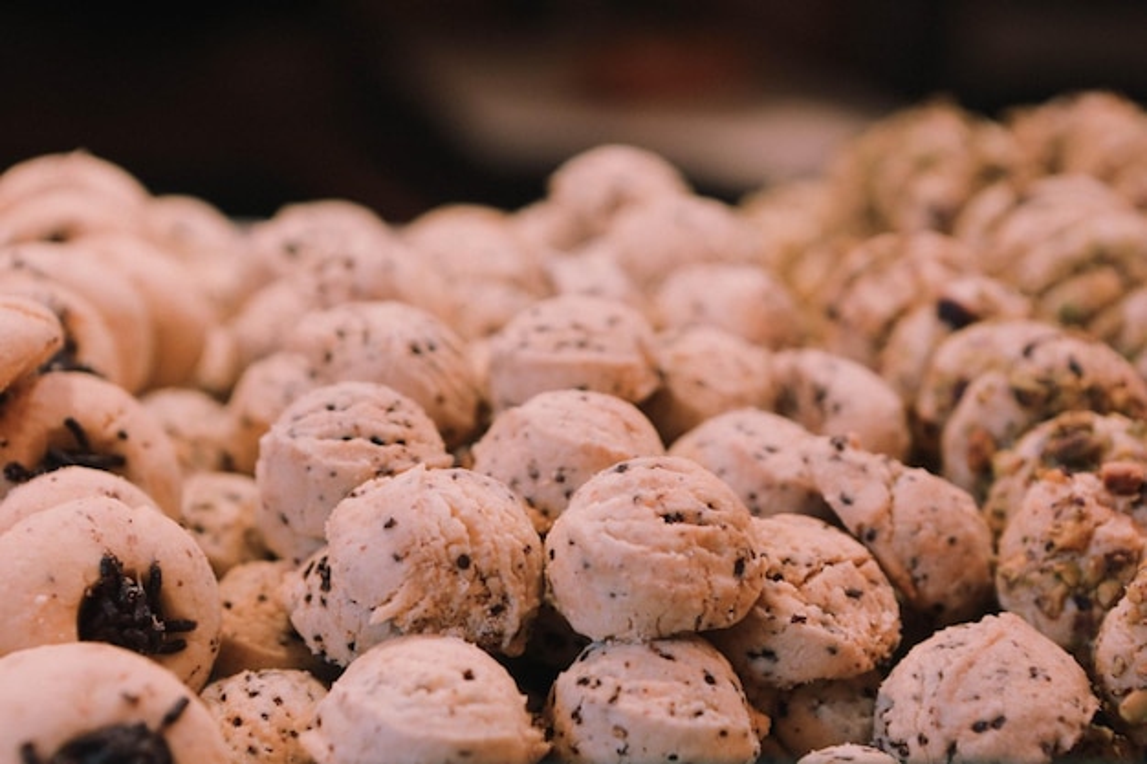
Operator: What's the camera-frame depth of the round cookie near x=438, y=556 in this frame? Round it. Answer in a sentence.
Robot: Measured from the camera, the round cookie near x=438, y=556 is 11 inches away.
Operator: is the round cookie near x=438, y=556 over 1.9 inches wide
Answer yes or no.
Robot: no
